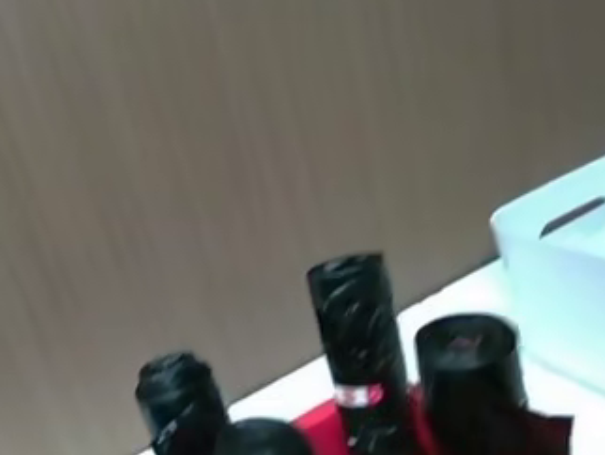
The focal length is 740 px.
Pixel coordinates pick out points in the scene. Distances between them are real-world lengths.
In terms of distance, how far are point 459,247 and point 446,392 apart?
424 millimetres

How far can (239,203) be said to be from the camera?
0.59m

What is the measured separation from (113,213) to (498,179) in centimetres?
38.5

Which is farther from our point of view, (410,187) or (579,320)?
(410,187)

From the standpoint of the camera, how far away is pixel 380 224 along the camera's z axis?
669 mm

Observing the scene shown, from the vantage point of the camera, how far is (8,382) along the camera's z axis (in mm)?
510

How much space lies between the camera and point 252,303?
612 mm

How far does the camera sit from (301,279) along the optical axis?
0.63m

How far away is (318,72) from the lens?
23.85 inches

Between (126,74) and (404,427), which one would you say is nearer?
(404,427)

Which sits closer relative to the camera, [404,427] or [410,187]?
[404,427]

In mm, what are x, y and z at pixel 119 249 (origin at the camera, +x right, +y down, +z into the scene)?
(-136, 16, 540)

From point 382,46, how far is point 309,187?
0.13 m

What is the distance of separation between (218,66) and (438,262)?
29.0 cm

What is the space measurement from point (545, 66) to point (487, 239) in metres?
0.17

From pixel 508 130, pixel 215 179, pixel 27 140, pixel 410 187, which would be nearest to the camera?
pixel 27 140

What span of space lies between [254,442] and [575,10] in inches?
24.10

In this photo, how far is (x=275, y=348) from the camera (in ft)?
2.07

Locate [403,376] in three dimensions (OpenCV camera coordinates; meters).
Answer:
(0.057, 0.087, 0.433)

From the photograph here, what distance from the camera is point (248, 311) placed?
611 mm

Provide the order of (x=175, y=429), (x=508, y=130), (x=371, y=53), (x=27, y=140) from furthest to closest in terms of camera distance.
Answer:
(x=508, y=130) > (x=371, y=53) > (x=27, y=140) > (x=175, y=429)

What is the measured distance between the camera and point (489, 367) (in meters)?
0.31

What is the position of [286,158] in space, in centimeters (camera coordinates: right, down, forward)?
(-1.4, -5.5, 60.5)
